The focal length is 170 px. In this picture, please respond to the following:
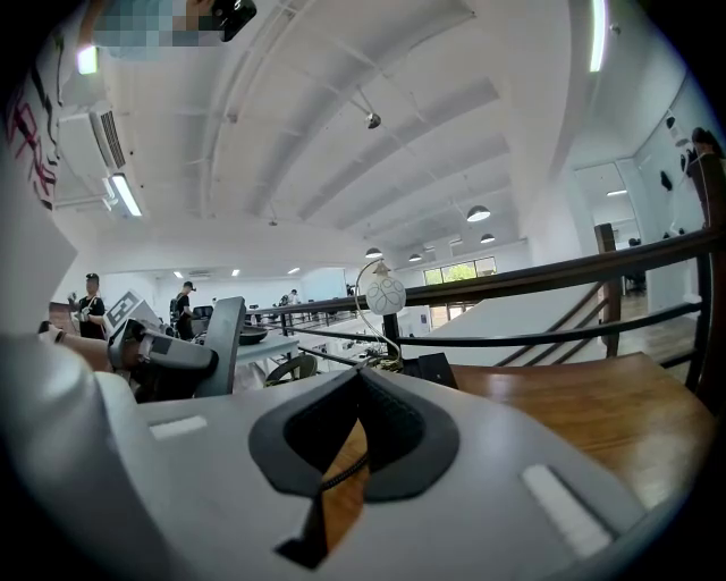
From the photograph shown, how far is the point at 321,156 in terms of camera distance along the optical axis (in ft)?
9.933

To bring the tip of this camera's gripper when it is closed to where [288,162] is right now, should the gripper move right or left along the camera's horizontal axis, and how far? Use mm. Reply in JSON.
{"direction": "left", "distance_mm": 1477}

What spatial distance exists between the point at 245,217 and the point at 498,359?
6293 millimetres

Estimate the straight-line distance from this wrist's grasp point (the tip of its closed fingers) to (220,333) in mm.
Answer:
173

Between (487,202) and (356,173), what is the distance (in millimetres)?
3998

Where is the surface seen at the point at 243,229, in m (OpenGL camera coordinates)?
(-3.346, 1.678, -4.257)

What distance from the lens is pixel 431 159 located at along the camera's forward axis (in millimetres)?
3227

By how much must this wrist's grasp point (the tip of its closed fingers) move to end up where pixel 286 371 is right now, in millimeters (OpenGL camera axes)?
(-540, -569, -1046)

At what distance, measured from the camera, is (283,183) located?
352.5 cm

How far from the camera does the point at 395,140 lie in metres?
2.843

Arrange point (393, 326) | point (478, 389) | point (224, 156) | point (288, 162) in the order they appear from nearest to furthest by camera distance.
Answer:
point (478, 389) → point (393, 326) → point (224, 156) → point (288, 162)

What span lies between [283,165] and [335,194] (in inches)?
60.03

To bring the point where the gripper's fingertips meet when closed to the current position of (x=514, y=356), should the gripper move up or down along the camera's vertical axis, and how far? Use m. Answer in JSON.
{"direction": "down", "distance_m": 0.734}

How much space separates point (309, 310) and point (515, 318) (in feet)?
7.134

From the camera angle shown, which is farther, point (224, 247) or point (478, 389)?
point (224, 247)

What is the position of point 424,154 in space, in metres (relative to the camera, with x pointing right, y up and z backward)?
(1.434, 2.950, -3.117)

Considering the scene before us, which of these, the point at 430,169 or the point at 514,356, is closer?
the point at 514,356

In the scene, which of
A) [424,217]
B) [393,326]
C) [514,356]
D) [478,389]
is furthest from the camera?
[424,217]

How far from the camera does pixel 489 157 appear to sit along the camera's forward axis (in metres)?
2.845

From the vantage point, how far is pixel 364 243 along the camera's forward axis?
21.530ft

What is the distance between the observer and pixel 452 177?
12.098ft

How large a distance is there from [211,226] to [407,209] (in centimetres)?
589.2

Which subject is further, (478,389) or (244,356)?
(244,356)

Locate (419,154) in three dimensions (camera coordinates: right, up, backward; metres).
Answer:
(1.305, 2.942, -3.132)

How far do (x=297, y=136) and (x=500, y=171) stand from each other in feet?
15.439

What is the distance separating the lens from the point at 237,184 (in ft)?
10.071

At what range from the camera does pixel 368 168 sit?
350.0cm
